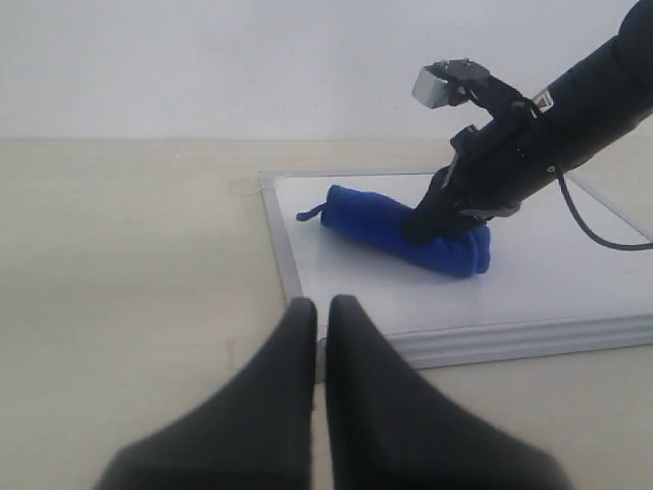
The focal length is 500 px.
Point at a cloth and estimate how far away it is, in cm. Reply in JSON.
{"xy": [398, 229], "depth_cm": 44.3}
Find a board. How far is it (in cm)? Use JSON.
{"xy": [541, 287], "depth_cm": 43.7}
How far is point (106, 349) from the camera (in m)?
0.36
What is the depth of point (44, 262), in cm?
43.3
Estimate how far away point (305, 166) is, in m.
0.63
